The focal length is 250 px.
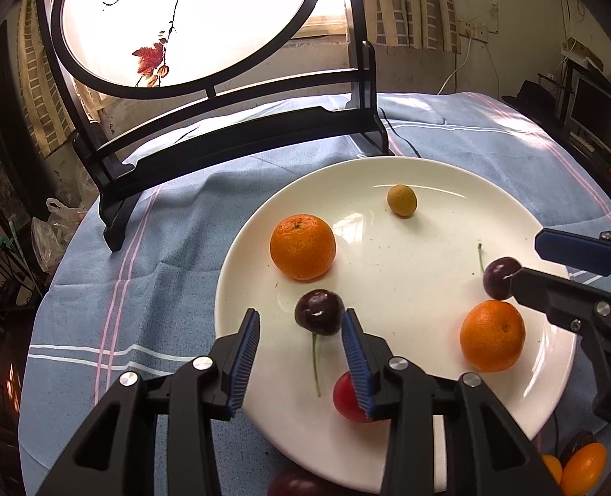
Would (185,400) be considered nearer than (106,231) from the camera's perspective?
Yes

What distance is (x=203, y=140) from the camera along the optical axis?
257mm

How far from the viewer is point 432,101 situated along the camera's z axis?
40.8 centimetres

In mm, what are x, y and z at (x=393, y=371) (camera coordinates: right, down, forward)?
(29, 40, 71)

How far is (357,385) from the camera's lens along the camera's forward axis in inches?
3.18

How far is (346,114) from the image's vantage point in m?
0.266

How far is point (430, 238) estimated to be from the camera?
187 mm

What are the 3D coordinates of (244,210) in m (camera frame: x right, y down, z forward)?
(-0.062, -0.038, 0.250)

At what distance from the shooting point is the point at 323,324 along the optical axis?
13.6cm

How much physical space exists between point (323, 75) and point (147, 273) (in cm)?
27.1

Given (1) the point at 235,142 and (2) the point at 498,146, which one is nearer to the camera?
(1) the point at 235,142

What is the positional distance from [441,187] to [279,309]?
0.588 ft

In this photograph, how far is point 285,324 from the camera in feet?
0.514

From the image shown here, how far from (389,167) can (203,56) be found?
0.220m

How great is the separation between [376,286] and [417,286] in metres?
0.029

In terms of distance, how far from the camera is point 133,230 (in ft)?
0.850

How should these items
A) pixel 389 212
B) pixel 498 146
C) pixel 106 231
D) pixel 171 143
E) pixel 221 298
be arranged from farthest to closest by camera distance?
pixel 171 143 > pixel 498 146 > pixel 106 231 > pixel 389 212 > pixel 221 298

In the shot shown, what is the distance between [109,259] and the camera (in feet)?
0.764

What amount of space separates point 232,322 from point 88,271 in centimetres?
23.3

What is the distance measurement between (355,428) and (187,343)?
12.7cm

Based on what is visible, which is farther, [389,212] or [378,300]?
[389,212]

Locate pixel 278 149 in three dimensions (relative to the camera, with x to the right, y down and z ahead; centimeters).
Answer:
(-3.7, -13.4, 32.6)

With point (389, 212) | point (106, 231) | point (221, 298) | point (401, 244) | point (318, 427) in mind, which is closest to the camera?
point (318, 427)
